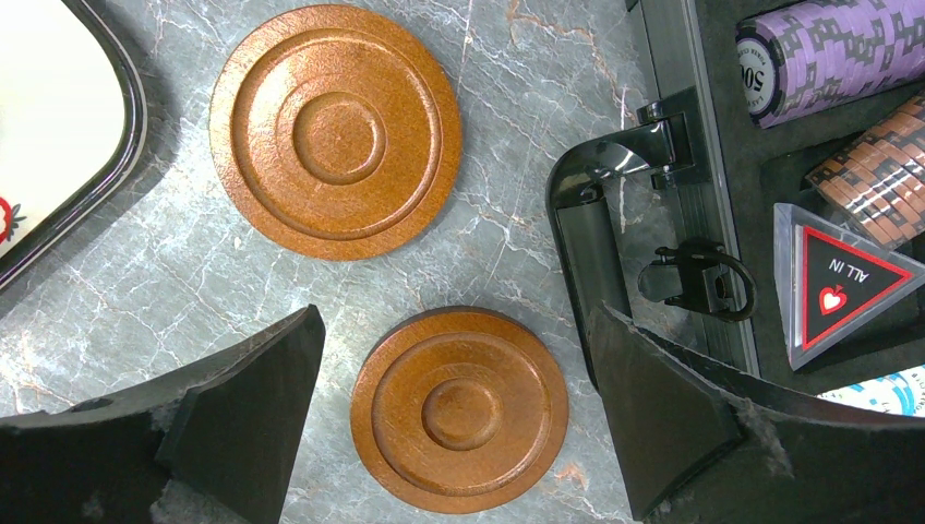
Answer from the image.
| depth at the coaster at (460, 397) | 0.238 meters |
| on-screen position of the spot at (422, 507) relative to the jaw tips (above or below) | below |
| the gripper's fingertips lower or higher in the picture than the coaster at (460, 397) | higher |
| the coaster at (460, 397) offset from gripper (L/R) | right by 0.002 meters |
